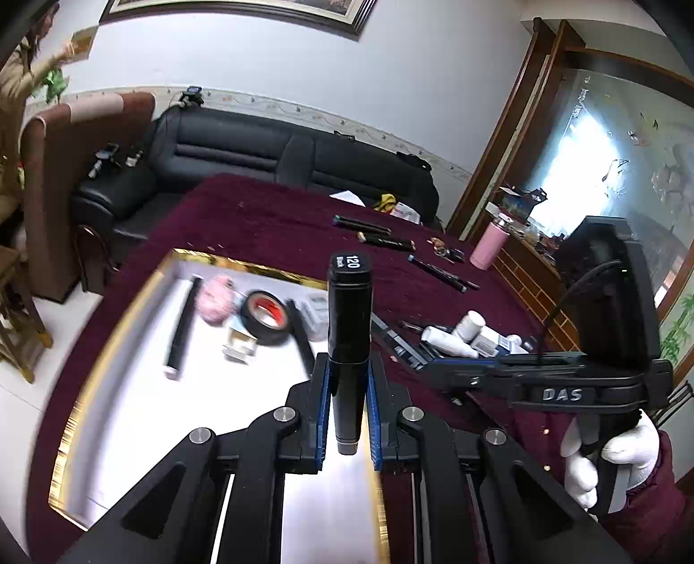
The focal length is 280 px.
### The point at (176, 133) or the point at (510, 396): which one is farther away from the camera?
The point at (176, 133).

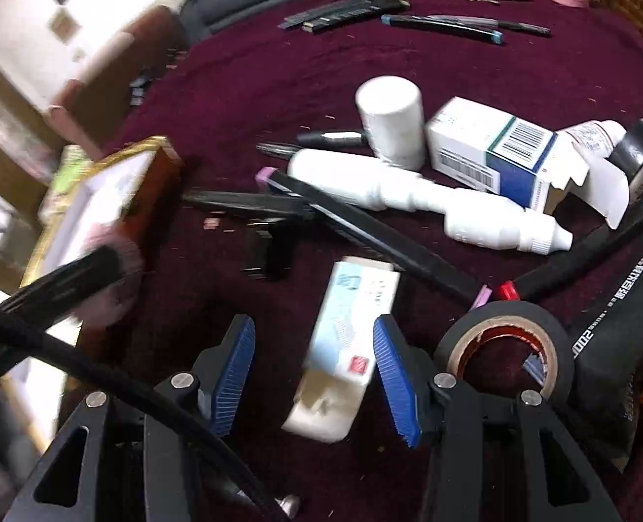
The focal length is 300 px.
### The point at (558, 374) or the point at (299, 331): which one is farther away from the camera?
The point at (299, 331).

